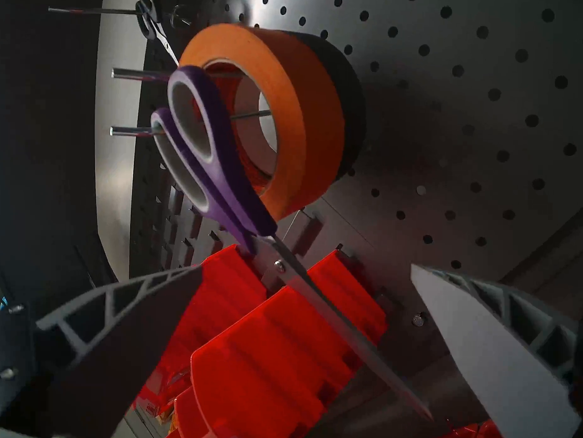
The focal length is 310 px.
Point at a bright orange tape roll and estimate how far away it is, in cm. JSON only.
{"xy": [285, 69], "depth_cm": 14.2}
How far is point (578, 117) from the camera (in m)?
0.14
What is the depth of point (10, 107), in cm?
46.3
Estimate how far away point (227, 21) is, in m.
0.29
